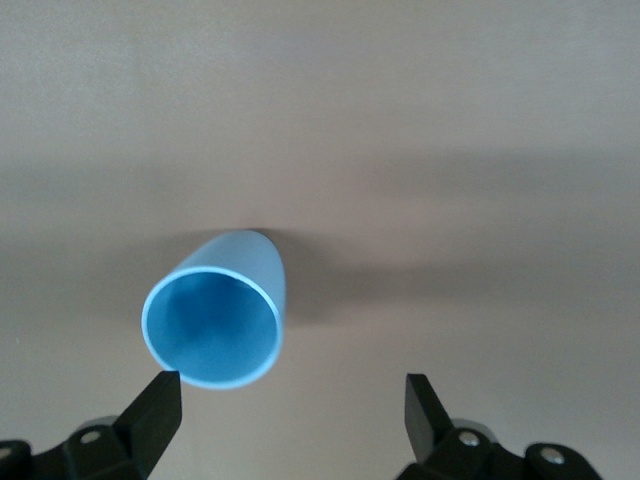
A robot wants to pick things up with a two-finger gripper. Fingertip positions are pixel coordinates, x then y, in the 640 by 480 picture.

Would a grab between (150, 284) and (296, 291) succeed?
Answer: Yes

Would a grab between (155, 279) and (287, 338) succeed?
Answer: Yes

